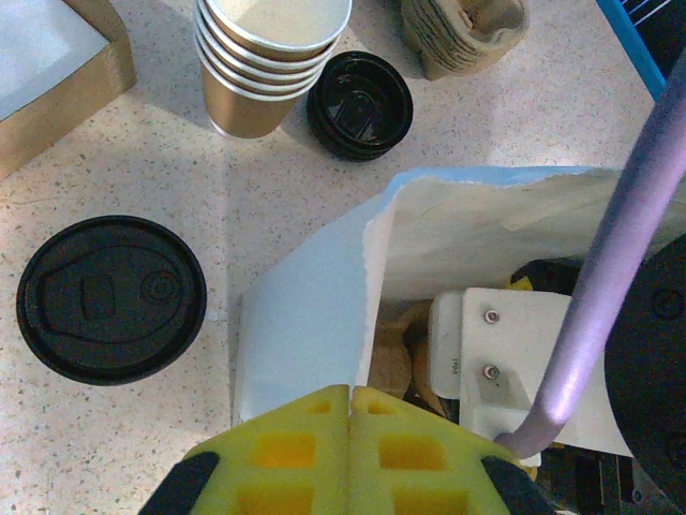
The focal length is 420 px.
Along the depth axis, the surface at (268, 62) lies beyond the surface at (315, 417) by 15.9 centimetres.
Between the surface at (268, 62) and the surface at (229, 23), the distance is 2.8 centimetres.
When the surface at (510, 103) and the surface at (204, 258) are compared by distance to the camera, the closer is the surface at (204, 258).
In camera coordinates, the surface at (513, 152) has a depth of 46.0 centimetres.
The photo places the surface at (229, 23) at a depth of 21.5 centimetres.
The straight-line distance between the surface at (510, 103) and the surface at (221, 392) is 42.8 centimetres.
The surface at (221, 392) is at a depth of 30.8 centimetres.
